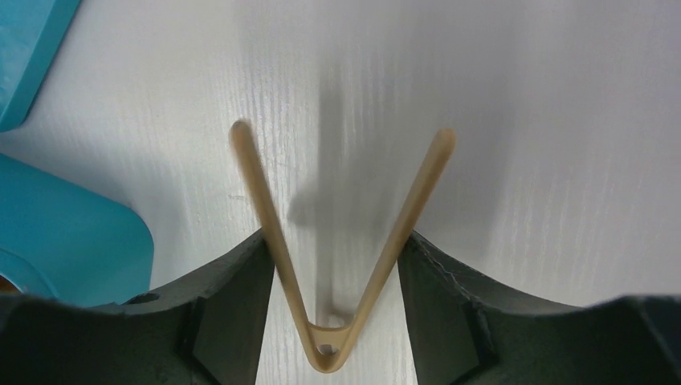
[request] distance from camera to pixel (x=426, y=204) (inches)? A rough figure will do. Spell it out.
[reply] six inches
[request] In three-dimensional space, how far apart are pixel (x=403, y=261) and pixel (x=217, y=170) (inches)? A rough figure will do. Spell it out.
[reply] four inches
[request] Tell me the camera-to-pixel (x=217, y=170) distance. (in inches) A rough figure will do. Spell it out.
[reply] six inches
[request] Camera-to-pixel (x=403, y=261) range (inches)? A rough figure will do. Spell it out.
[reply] five inches
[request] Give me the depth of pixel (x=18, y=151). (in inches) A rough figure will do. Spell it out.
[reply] seven inches
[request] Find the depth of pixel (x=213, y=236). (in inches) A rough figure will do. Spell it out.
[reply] seven inches
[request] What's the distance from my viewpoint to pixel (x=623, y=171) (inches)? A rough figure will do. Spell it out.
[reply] five inches
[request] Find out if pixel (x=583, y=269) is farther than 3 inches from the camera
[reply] yes
